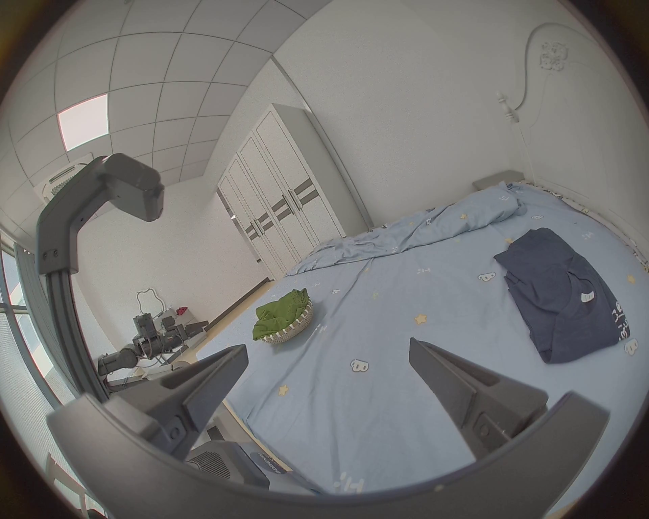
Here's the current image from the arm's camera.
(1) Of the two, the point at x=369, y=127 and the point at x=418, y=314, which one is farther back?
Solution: the point at x=369, y=127
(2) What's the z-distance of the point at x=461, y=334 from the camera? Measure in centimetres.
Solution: roughly 30 cm
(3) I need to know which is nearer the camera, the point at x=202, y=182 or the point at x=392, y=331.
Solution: the point at x=392, y=331
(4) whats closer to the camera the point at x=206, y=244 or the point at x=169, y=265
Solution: the point at x=169, y=265
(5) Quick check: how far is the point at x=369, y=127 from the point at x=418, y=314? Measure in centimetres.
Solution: roughly 179 cm
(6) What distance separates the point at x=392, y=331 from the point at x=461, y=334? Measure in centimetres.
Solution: roughly 18 cm
